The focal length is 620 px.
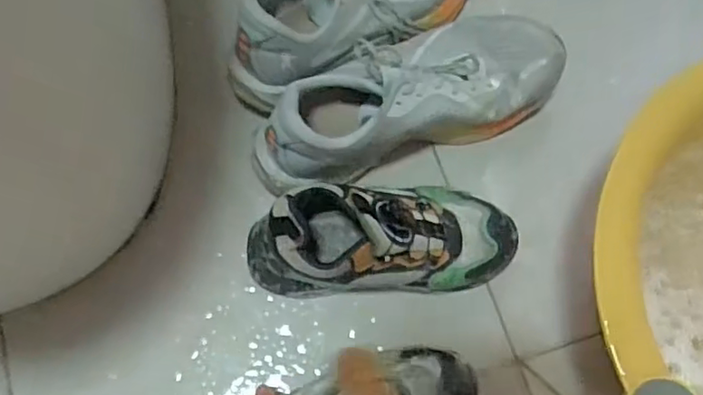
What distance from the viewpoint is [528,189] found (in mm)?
552

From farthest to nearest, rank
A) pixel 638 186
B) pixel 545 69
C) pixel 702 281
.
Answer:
pixel 545 69, pixel 702 281, pixel 638 186

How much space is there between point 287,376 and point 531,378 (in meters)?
0.201

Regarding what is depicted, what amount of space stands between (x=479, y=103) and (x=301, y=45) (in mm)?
156

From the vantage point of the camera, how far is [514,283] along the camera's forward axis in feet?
1.745

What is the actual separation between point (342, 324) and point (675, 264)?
271 millimetres

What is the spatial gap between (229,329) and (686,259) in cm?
36.9

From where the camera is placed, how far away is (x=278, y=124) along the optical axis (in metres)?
0.466

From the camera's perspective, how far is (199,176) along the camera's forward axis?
551 mm

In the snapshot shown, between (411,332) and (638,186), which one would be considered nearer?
(638,186)

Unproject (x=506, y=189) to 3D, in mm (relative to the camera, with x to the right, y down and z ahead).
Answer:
(140, -7, 555)

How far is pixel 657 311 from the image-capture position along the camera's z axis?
1.561 ft

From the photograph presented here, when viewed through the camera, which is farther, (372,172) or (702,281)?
(372,172)

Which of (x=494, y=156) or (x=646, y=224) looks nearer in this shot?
(x=646, y=224)

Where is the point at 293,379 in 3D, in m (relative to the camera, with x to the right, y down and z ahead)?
(-0.048, 0.152, 0.516)

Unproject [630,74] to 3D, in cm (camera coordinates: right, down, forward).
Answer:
(26.0, -11.4, 57.4)

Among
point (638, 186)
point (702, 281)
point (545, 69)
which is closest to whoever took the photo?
point (638, 186)

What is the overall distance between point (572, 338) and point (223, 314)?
0.958ft

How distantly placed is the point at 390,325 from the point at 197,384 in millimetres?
166

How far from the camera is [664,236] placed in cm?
48.1

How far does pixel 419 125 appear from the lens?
1.655 feet

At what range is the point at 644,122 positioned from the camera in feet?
1.380

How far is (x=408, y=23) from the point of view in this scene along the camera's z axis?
562 mm
